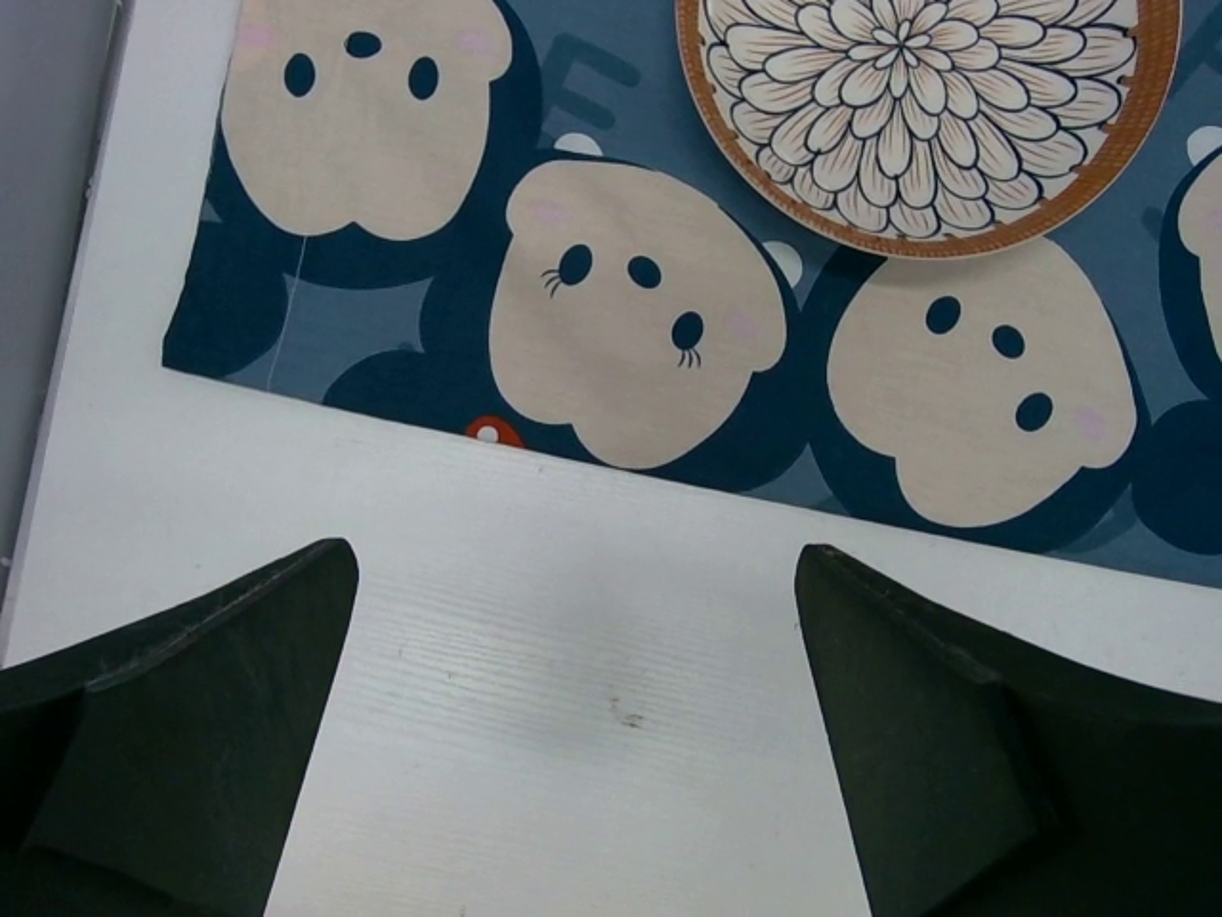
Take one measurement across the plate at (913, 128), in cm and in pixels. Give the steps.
True size ≈ 17.9 cm
Opposite edges: (709, 128), (1150, 128)
Size in the image = 1150 − 709 = 441 px
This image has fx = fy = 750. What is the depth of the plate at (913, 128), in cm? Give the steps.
Distance = focal length × true size / size in the image = 750 × 17.9 / 441 = 30.4 cm
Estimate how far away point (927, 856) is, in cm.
9.0
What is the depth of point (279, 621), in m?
0.116
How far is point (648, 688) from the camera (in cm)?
33.4
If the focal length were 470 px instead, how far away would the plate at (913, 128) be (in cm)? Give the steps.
Distance = focal length × true size / size in the image = 470 × 17.9 / 441 = 19.1 cm
